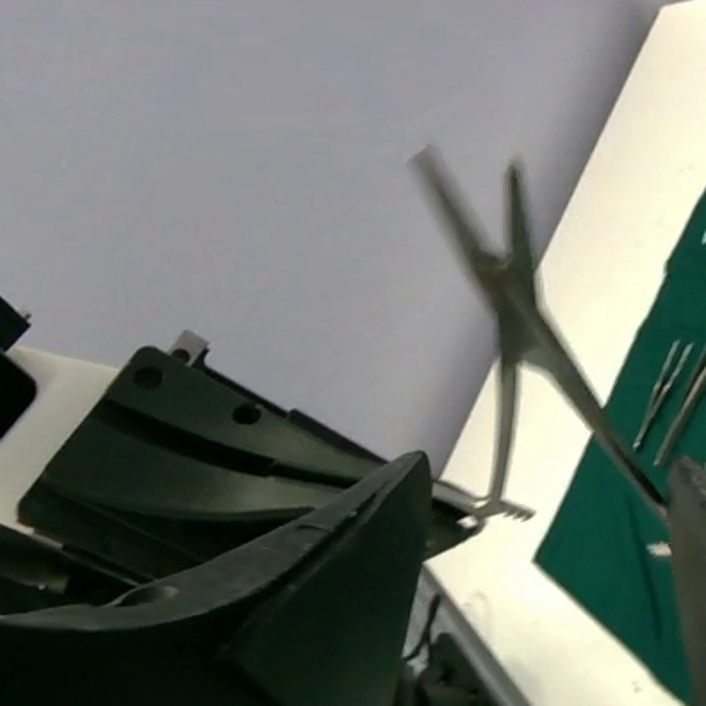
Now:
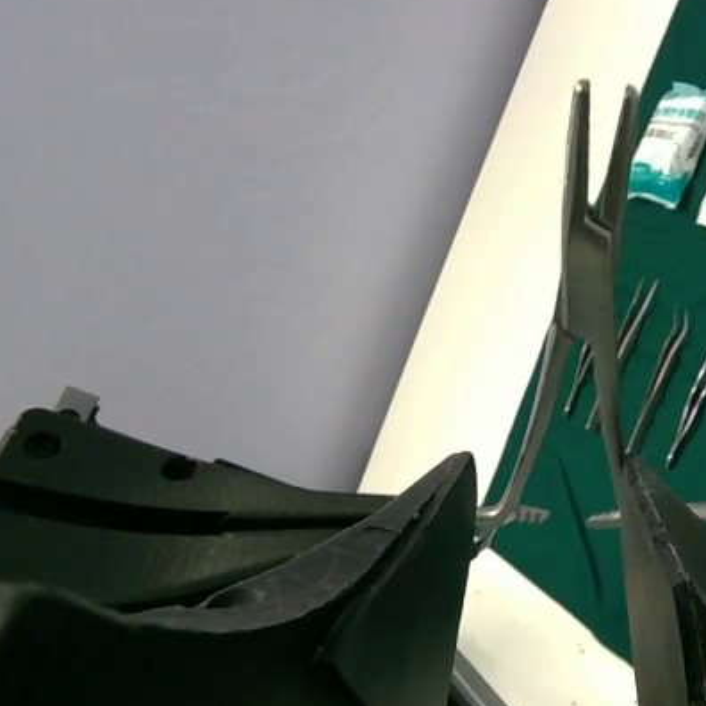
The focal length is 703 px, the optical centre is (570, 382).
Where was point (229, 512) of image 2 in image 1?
moved
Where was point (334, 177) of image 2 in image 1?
[426, 211]
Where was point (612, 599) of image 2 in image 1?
[670, 637]
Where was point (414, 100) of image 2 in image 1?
[506, 143]
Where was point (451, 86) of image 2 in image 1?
[542, 131]
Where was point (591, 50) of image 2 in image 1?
[680, 97]
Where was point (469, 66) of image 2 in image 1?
[560, 113]
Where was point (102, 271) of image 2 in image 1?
[209, 287]
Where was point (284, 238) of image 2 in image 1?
[375, 265]
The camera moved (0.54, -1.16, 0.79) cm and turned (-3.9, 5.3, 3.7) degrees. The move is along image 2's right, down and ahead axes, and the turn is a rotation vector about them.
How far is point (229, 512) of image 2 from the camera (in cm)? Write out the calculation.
In image 1: it moved, so can't triangulate
Estimated depth ≈ 17.9 cm
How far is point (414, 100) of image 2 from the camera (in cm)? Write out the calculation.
In image 1: (506, 143)
Lens distortion: small
Without the rotation = (506, 143) rotated by (3.9, -5.3, -3.7) degrees = (420, 91)
Shift in y = 91 - 100 = -9 px, too small to triangulate
Estimated depth ≈ 77.3 cm
